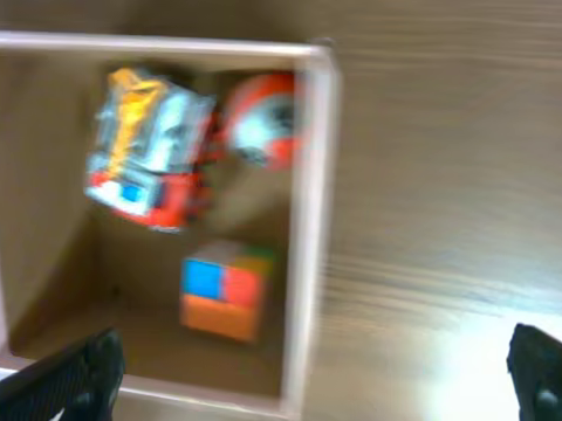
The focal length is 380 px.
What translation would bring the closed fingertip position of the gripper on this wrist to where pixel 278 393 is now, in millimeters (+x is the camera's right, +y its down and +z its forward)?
(-8, 69, 121)

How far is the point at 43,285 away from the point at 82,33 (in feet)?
0.60

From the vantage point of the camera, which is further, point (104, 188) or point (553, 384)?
point (104, 188)

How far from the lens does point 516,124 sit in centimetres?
23.7

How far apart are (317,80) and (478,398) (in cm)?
27.2

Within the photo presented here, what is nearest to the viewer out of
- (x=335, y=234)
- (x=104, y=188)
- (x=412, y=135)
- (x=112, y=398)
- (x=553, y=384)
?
(x=553, y=384)

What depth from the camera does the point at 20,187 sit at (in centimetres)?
24.2

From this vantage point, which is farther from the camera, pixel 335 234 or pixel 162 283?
pixel 162 283

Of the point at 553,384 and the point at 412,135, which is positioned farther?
the point at 412,135

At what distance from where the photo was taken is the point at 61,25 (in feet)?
0.95

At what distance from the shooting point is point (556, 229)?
0.24 metres

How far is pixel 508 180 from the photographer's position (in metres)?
0.24

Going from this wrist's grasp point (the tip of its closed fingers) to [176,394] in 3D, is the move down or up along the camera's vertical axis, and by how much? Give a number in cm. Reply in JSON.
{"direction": "down", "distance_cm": 6.8}

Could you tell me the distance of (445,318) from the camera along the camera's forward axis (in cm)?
27.5

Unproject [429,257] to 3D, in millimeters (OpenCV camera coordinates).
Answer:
(107, 34, 268)

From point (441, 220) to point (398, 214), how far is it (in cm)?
3.0

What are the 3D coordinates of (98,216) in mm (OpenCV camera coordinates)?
(-146, 5, 316)

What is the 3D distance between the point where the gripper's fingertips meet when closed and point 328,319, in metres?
0.21

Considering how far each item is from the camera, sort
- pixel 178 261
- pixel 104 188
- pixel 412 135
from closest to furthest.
pixel 104 188 < pixel 412 135 < pixel 178 261

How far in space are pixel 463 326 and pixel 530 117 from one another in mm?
155

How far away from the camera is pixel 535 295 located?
0.845 feet

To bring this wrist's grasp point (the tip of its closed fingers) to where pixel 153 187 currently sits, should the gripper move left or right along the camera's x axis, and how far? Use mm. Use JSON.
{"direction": "left", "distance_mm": 79}

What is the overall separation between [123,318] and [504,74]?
0.32 m

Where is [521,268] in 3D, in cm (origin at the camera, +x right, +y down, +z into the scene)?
(17.0, 4.1, 25.6)

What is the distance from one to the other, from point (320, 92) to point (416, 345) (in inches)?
8.43

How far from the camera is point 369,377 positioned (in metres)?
0.30

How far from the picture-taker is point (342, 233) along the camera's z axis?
10.93 inches
